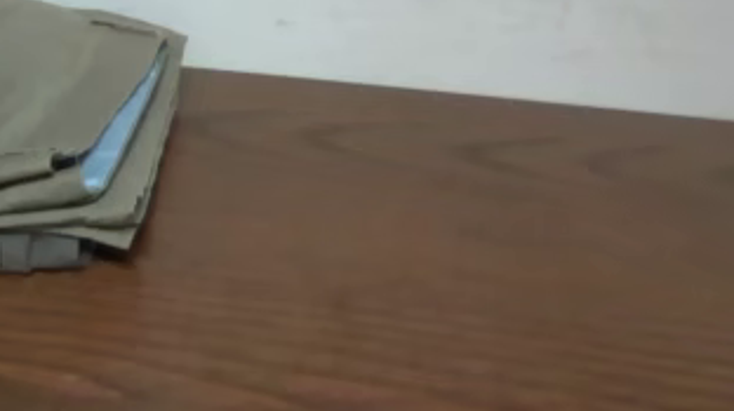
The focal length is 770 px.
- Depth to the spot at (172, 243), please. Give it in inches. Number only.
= 15.8
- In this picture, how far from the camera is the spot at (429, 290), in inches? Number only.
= 15.9
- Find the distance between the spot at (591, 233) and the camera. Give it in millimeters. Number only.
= 480
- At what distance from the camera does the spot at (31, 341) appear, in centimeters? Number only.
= 32.2
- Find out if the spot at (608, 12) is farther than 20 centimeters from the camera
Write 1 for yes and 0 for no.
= 1
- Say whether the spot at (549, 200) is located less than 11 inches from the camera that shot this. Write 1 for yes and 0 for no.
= 0
